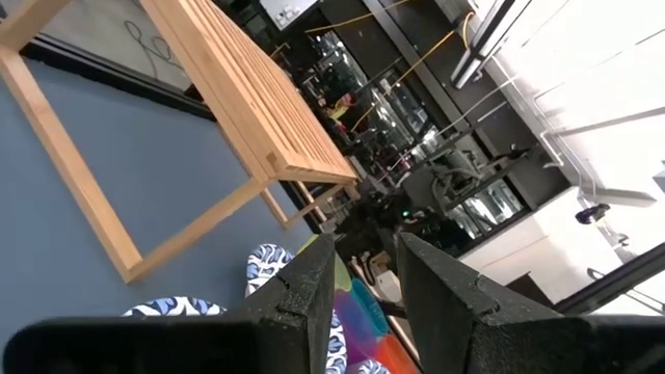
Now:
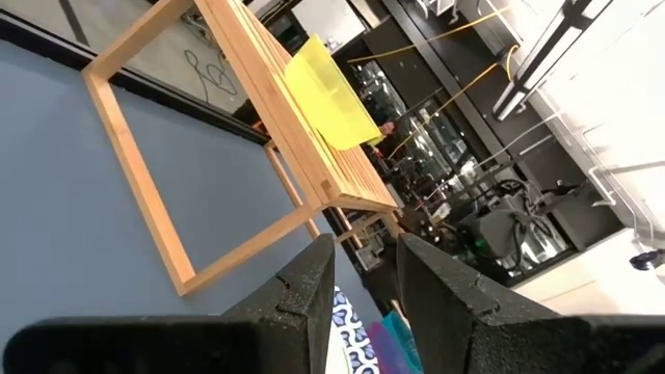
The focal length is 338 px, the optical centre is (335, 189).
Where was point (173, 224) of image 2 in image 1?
[113, 209]
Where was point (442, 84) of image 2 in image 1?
[401, 54]
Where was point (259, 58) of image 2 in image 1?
[190, 23]
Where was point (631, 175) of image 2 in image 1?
[577, 136]
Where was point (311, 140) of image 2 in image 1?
[253, 112]
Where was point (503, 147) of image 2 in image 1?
[462, 114]
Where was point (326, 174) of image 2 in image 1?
[271, 146]
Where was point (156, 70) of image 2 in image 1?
[94, 44]
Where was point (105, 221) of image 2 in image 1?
[29, 211]
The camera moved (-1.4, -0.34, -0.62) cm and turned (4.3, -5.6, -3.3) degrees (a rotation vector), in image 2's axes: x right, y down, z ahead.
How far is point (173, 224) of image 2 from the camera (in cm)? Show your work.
Same point in image 1: (113, 209)
Lens distortion: small
Without the rotation = (113, 209) rotated by (-4.3, 5.6, 3.3) degrees = (155, 221)
Shift in x = 155 - 173 = -18 px
Pixels from centre = 155 - 335 = -180 px
Depth = (focal length × move right - pixels from centre × move ahead) / shift = (338 × (-1.4) - (-180) × (-0.62)) / (-18) = (-473.2 - 111.6) / (-18) = -584.8 / (-18) = 32.5 cm
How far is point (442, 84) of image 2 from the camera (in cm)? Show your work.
Same point in image 1: (401, 54)
Lens distortion: small
Without the rotation = (401, 54) rotated by (-4.3, 5.6, 3.3) degrees = (441, 85)
Shift in x = 441 - 442 = -1 px, too small to triangulate
Depth ≈ 349.2 cm
